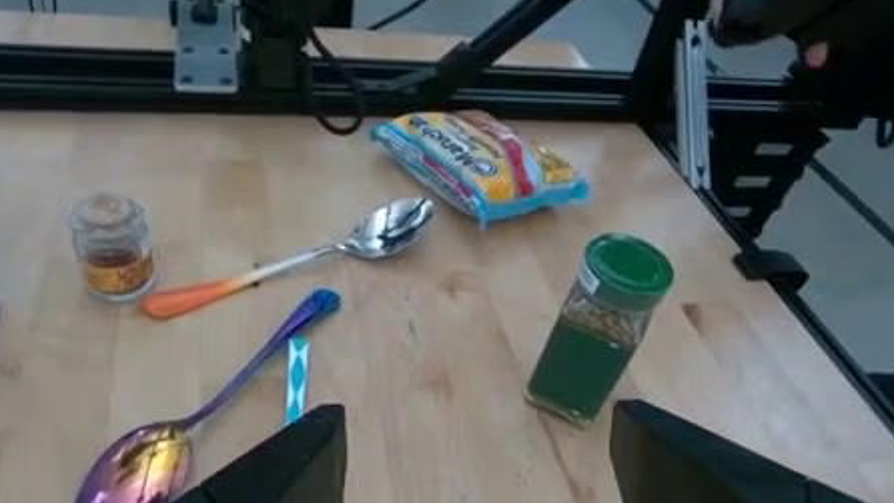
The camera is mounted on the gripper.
Moving the iridescent spoon at column 137, row 479 only sideways to close the gap with the green-capped herb jar at column 600, row 327, does it go left or right? Right
If the items were listed from top to bottom as they appear in the image, would the small spice jar at column 113, row 245 come after the green-capped herb jar at column 600, row 327? No
Which is horizontally closer to the image's right edge, the orange-handled spoon at column 301, row 261 or the yellow packet at column 484, row 159? The yellow packet
Exchanging the small spice jar at column 113, row 245 with the yellow packet at column 484, row 159, does the small spice jar at column 113, row 245 travel toward the image's left or right side? Right
Reading the image from left to right, which do you come to first, the small spice jar at column 113, row 245 or the orange-handled spoon at column 301, row 261? The small spice jar
If the yellow packet at column 484, row 159 gets picked up only if it is not closer to the camera than the green-capped herb jar at column 600, row 327, does the yellow packet at column 484, row 159 get picked up? Yes
